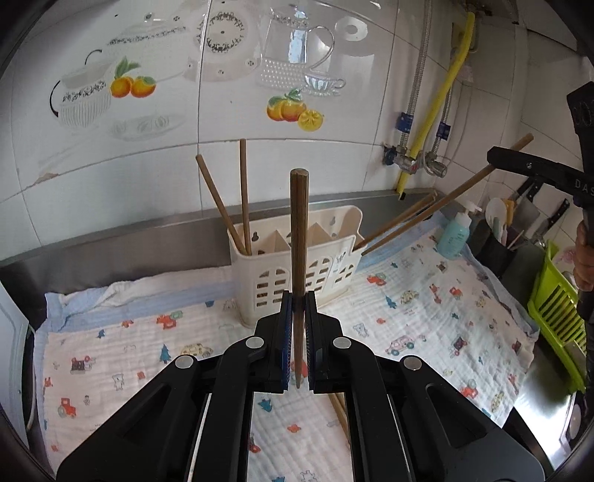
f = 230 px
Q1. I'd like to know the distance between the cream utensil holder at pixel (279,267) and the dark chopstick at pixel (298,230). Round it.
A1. 16 cm.

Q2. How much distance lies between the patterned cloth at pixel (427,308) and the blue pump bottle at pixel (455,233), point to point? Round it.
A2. 24 cm.

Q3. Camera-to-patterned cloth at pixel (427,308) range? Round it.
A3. 37 cm.

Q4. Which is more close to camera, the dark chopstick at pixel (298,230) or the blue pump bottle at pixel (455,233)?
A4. The dark chopstick.

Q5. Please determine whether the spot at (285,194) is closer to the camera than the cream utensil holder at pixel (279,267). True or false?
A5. False.

